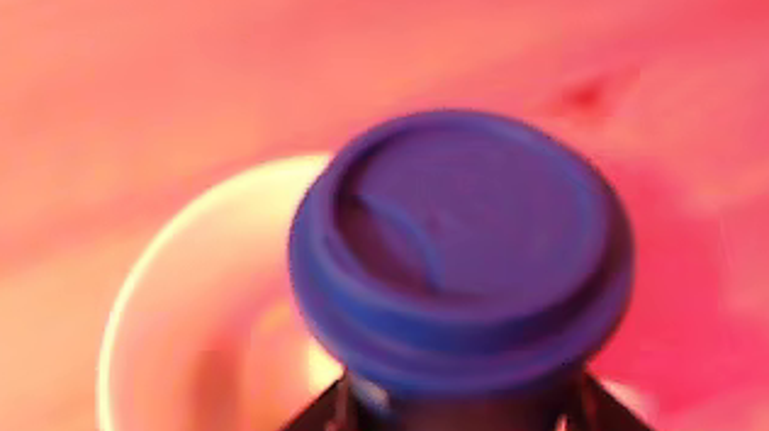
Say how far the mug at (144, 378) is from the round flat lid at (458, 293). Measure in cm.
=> 13.9
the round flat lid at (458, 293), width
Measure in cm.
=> 3.0
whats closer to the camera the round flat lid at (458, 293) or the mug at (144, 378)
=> round flat lid
